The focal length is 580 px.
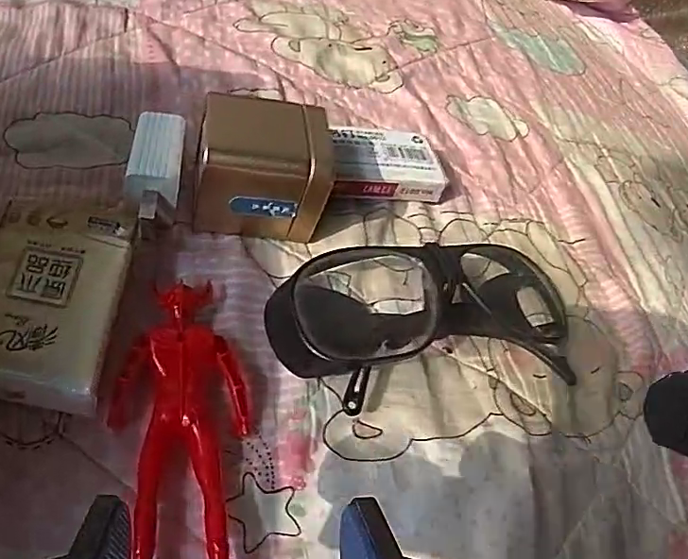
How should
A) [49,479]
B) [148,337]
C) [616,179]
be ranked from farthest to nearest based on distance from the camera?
[616,179]
[148,337]
[49,479]

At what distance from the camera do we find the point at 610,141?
17.07 inches

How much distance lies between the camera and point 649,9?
69.6 centimetres

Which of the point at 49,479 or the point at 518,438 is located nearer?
the point at 49,479

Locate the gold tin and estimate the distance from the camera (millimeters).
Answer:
[259, 175], 222 millimeters

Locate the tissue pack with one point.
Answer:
[46,316]

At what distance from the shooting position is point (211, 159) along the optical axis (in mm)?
214

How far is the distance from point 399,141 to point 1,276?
20.3cm

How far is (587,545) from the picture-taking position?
0.698 ft

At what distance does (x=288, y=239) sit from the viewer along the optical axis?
254 mm

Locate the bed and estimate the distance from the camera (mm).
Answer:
(566, 118), 426 mm

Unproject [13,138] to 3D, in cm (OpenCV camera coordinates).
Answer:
(-15.7, -7.5, 24.6)

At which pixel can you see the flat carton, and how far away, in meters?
(391, 173), 0.279 meters

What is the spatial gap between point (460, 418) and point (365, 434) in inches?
1.71

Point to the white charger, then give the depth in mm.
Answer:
(157, 160), 225 mm

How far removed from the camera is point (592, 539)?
0.705 feet

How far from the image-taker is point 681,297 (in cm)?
34.2

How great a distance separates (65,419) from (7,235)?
71mm

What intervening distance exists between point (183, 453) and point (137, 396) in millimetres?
27

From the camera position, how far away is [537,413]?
243mm

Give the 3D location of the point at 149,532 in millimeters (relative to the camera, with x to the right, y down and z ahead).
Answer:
(-59, 78, 160)

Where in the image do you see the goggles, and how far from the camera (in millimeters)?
[415,312], 253 millimeters
